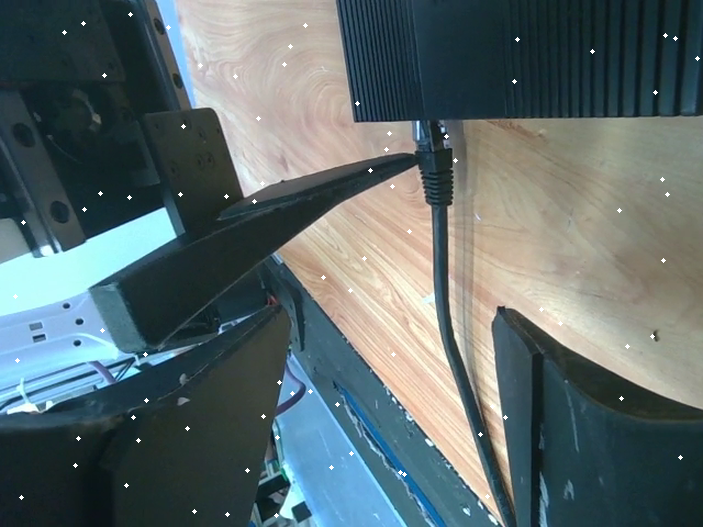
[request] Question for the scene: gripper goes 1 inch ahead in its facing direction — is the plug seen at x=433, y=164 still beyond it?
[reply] yes
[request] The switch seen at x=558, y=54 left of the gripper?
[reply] no
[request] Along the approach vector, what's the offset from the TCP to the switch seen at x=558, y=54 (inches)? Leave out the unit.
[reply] 0.8
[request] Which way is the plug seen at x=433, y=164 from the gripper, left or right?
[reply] right
